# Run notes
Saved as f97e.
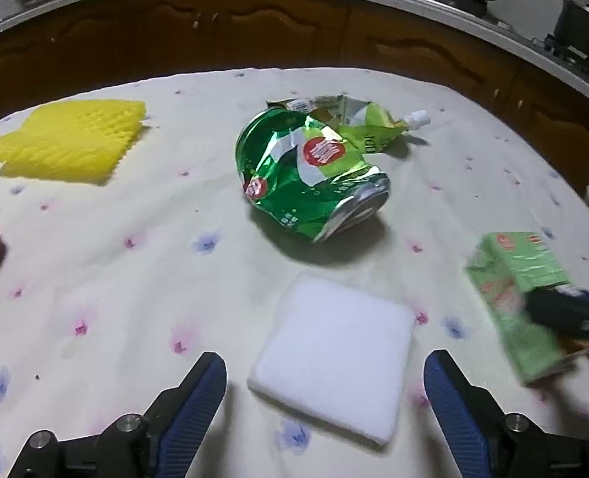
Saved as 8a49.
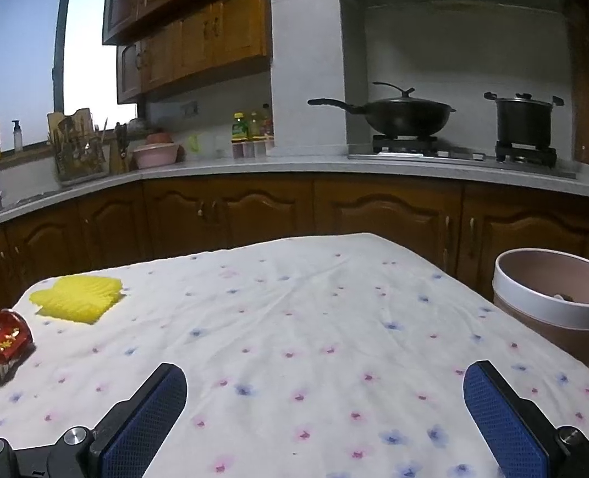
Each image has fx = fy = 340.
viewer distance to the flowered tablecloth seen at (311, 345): 298 mm
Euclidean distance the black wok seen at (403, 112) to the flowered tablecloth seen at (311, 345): 962 mm
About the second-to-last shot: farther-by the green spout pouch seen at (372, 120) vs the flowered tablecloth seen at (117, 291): 105 mm
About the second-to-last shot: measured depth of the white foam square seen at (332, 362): 119 mm
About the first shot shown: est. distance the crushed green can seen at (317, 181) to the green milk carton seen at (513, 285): 119 mm
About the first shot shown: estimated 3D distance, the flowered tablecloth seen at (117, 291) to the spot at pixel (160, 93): 248 mm
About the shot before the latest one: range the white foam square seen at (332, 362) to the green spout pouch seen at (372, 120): 204 mm
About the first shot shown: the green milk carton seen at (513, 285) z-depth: 147 mm
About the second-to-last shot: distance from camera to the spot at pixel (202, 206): 200 mm
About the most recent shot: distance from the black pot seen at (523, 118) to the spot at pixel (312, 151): 808 mm
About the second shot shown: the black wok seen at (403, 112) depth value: 1031 mm
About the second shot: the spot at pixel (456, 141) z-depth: 1254 mm
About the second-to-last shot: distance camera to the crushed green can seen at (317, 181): 180 mm
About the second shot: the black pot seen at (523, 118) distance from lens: 852 mm
